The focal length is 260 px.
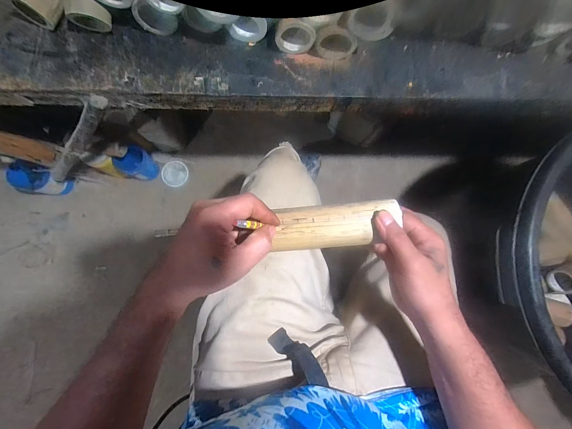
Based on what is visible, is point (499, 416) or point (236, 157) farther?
point (236, 157)

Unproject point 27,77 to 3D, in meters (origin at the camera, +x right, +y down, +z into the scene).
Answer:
(-0.357, -0.190, 0.362)

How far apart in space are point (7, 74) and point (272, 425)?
0.542 meters

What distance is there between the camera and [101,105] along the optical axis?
14.70 inches

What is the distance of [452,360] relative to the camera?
0.258 meters

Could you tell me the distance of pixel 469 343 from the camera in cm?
25.3

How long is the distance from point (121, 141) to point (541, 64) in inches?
35.27

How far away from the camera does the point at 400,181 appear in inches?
35.71

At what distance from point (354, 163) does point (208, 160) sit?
1.638ft

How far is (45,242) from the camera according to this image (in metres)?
0.839

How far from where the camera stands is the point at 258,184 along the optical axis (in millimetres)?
364

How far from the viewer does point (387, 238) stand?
27.3 cm

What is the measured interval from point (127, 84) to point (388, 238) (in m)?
0.397

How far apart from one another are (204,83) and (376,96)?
250mm

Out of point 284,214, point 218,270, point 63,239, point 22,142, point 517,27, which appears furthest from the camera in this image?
point 63,239

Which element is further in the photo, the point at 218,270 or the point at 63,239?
the point at 63,239

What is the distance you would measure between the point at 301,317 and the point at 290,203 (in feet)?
0.508

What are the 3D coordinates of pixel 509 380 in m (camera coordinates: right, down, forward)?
(0.819, 0.607, 0.957)

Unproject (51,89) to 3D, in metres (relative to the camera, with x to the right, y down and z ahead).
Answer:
(-0.331, -0.176, 0.368)

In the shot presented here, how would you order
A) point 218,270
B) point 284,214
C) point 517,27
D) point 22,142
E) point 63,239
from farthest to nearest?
1. point 63,239
2. point 22,142
3. point 517,27
4. point 284,214
5. point 218,270

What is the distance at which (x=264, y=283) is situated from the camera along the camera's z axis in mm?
330

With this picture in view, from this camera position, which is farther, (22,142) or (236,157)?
(236,157)

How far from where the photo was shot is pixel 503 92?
0.394m
